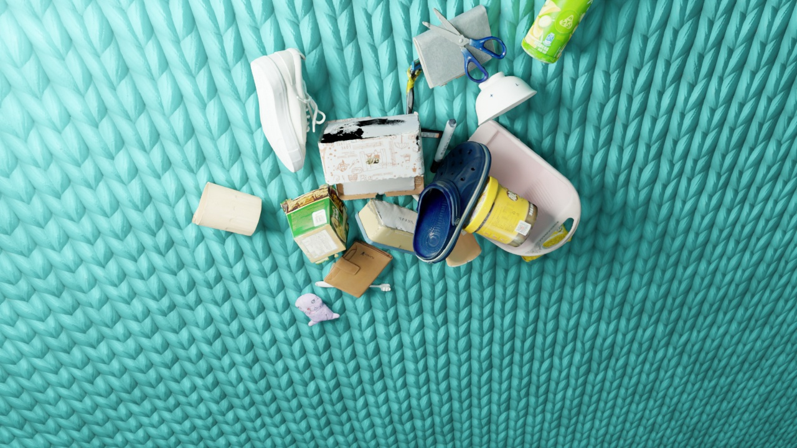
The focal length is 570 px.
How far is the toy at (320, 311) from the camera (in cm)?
135.7
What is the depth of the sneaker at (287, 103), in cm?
99.2
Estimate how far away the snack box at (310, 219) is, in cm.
115.0
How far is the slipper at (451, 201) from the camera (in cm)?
109.5
